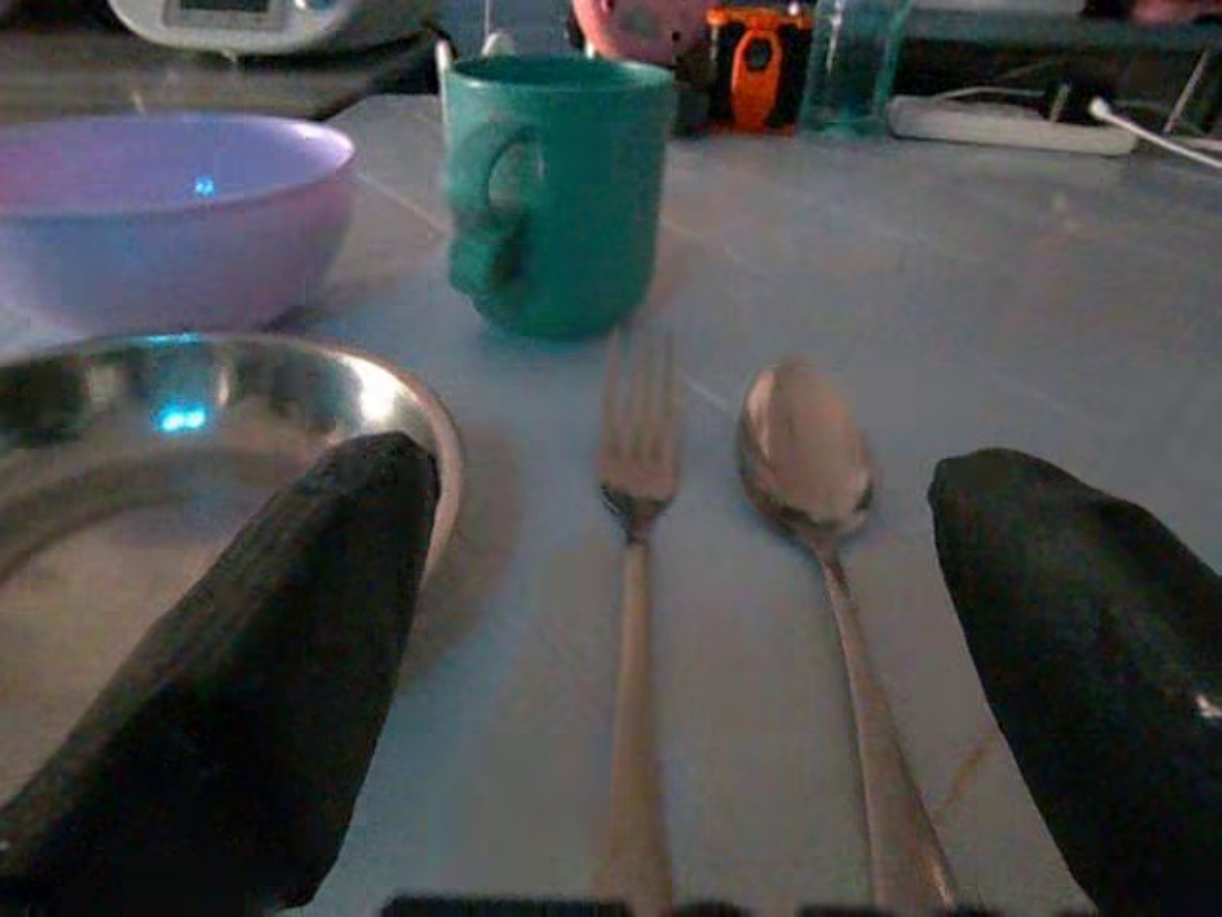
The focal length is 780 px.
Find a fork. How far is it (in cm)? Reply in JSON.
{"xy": [638, 469], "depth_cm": 22.4}
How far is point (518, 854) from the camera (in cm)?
13.4
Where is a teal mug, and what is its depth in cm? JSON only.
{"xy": [554, 138], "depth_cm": 24.1}
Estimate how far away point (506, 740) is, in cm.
15.2
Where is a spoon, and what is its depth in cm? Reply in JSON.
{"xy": [804, 467], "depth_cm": 21.6}
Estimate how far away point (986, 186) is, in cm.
51.3
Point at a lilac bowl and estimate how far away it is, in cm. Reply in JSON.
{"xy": [163, 220], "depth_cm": 22.3}
